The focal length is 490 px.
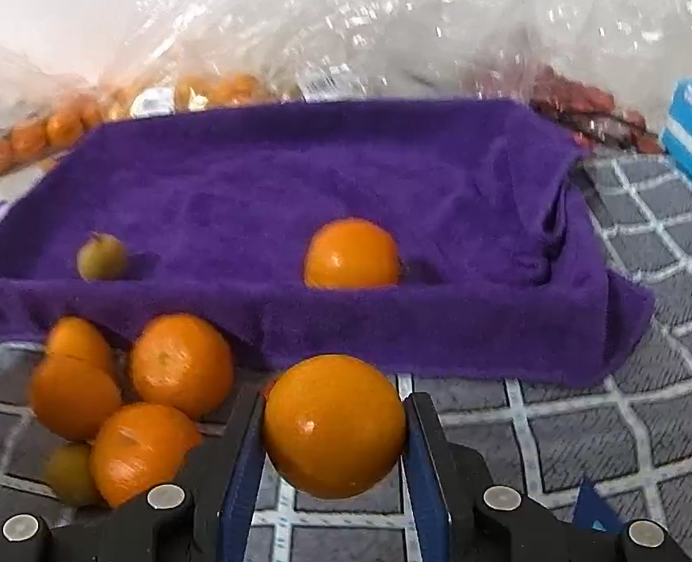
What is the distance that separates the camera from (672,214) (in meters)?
0.249

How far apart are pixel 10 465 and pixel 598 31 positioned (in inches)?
20.93

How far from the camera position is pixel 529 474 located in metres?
0.150

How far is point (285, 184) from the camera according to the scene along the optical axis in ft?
1.010

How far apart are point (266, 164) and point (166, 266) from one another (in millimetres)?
115

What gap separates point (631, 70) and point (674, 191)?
0.168 meters

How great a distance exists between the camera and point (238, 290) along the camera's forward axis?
0.185 m

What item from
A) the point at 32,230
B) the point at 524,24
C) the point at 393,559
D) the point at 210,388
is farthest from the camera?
the point at 524,24

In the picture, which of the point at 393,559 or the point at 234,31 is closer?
the point at 393,559

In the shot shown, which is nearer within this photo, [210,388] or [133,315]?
[210,388]

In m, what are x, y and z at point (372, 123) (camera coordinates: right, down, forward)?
(0.020, -0.112, 0.335)

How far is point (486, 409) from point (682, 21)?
400 mm

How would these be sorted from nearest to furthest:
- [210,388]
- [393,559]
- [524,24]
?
[393,559]
[210,388]
[524,24]

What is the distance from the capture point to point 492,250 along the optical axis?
24.0 centimetres

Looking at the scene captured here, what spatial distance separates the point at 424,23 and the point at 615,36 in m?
0.195

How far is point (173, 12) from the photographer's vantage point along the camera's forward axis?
14.82 inches

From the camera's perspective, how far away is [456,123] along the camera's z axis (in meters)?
0.325

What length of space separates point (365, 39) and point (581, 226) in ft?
0.733

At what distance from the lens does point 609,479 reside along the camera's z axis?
142 mm

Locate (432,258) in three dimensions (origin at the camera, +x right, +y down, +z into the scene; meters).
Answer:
(0.043, -0.011, 0.238)

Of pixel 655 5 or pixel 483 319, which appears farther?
pixel 655 5

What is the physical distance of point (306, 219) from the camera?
0.906 feet

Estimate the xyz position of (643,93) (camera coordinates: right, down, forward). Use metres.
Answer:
(0.271, -0.170, 0.360)
